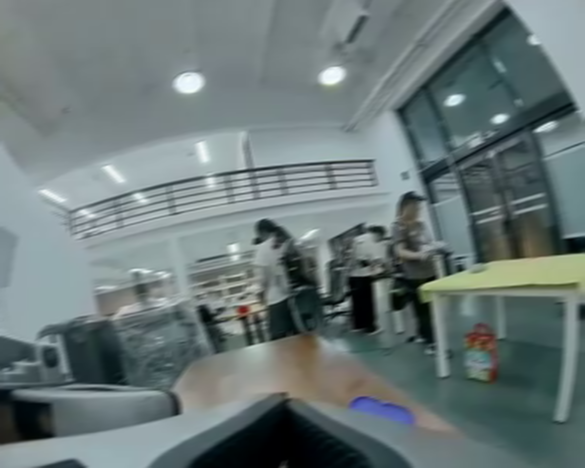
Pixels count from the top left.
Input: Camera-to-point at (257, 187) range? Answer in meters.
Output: 5.5 m
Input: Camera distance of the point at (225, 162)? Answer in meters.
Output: 6.7 m
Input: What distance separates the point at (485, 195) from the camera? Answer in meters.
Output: 3.7 m
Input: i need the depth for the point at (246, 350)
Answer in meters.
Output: 0.9 m
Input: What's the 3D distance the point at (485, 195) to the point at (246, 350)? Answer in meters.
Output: 4.9 m
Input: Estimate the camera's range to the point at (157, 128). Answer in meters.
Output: 4.9 m
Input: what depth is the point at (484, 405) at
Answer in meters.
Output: 0.9 m
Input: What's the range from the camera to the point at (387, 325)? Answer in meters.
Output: 3.1 m
